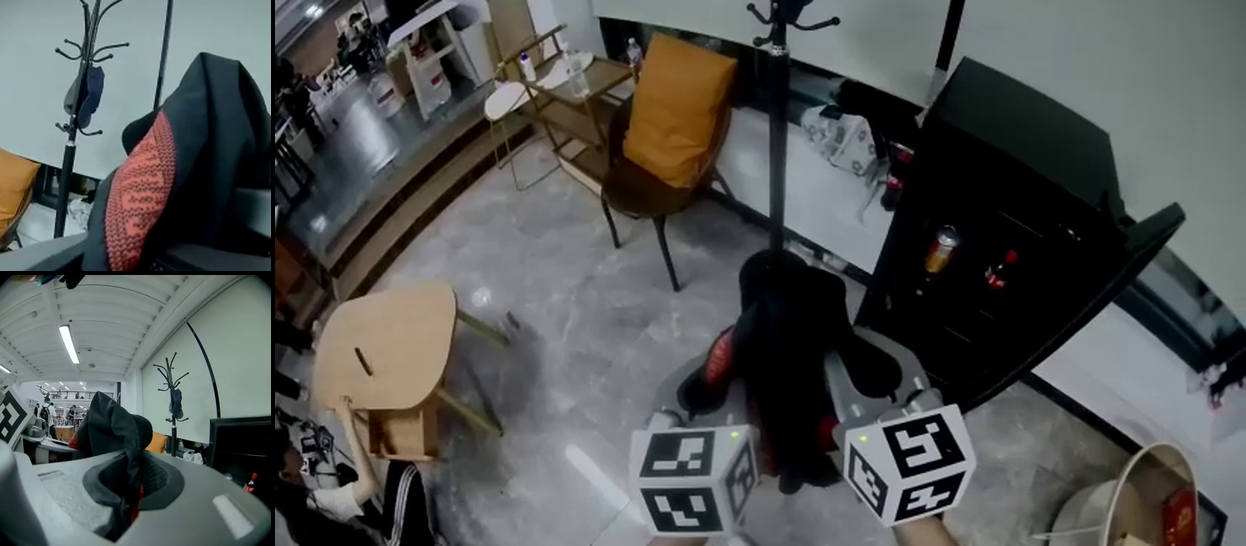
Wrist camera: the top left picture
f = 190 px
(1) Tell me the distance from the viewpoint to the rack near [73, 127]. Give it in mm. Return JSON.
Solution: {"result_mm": 788}
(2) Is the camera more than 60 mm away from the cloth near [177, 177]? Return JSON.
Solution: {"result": true}
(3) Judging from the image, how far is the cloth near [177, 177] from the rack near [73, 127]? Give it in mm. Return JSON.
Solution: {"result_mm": 756}
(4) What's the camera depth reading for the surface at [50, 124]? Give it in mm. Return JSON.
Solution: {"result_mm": 1247}
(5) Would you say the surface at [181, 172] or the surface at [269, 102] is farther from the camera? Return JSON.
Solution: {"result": "surface at [269, 102]"}
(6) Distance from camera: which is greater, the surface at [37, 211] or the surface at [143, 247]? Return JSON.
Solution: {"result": "surface at [37, 211]"}
